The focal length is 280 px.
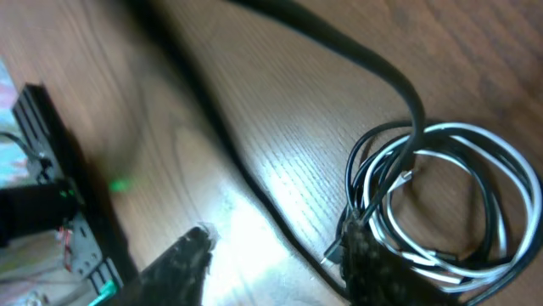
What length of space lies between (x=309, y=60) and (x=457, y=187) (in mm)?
150

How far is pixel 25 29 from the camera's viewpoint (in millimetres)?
446

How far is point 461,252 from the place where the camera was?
19.2cm

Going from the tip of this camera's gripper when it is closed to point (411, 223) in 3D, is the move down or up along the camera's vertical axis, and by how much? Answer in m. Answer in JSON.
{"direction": "down", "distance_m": 0.019}

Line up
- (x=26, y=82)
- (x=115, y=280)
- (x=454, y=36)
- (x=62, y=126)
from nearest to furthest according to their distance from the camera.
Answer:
(x=454, y=36) → (x=115, y=280) → (x=62, y=126) → (x=26, y=82)

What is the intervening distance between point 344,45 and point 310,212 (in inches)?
5.63

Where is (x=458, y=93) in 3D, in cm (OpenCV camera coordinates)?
(13.3, -4.0, 19.1)

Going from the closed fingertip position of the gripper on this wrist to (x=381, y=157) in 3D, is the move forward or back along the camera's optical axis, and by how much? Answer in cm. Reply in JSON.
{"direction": "forward", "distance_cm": 11.0}

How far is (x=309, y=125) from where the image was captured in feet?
0.785

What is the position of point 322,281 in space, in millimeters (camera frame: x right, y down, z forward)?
(46, 112, 236)

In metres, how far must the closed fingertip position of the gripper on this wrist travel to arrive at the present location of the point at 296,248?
0.162

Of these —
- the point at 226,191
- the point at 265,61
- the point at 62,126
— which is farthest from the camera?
the point at 62,126

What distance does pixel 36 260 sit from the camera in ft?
1.069

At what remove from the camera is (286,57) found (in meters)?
0.247

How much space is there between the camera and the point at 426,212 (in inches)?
7.91

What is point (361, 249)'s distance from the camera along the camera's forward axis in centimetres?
7.5

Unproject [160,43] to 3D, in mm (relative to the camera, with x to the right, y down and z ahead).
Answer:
(-124, -124, 315)

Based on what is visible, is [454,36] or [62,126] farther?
[62,126]

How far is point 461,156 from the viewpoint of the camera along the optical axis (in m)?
0.189

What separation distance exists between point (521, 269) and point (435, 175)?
7.5 cm

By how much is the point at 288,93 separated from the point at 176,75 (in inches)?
5.45

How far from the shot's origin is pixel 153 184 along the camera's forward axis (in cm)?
32.4

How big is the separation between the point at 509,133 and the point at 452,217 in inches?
2.62

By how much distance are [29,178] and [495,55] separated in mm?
542

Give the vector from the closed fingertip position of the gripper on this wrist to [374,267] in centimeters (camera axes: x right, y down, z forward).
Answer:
(2.6, -0.6, -2.7)

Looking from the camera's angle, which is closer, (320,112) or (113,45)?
(320,112)

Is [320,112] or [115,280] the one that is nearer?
[320,112]
